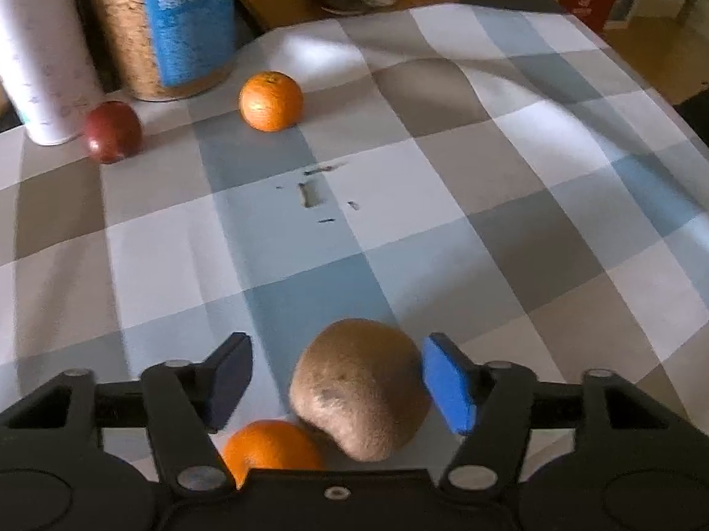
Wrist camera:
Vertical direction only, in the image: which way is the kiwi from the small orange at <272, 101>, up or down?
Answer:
Down.
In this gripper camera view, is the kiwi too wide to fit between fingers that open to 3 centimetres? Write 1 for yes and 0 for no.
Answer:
1
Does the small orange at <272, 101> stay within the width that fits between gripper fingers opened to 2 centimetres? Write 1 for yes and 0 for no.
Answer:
0
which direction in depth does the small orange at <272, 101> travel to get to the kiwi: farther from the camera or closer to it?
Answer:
Closer.
